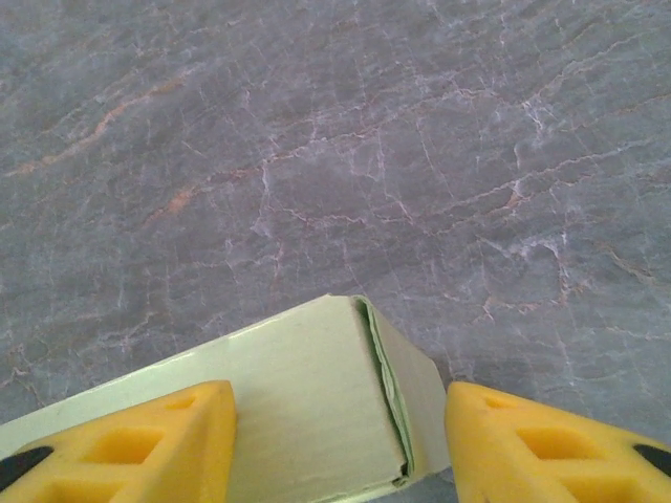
Input: gap between jaw tips and the box at pixel (304, 409), in centimeters?
Output: approx. 0.9 centimeters
